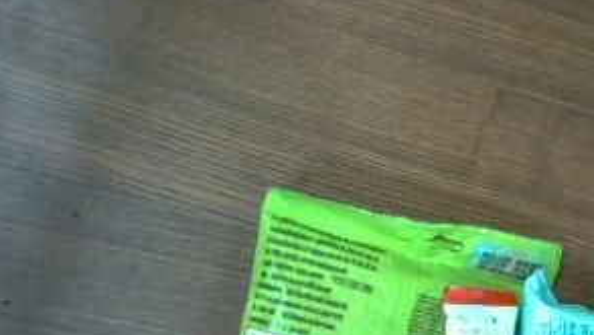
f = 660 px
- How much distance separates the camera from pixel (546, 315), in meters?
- 0.269 m
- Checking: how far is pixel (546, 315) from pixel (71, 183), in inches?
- 8.4 in
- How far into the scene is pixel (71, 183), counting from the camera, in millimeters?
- 310 mm
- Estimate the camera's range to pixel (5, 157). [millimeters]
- 311 mm
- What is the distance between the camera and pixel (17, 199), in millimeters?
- 309 mm
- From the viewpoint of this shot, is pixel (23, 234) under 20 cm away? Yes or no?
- no
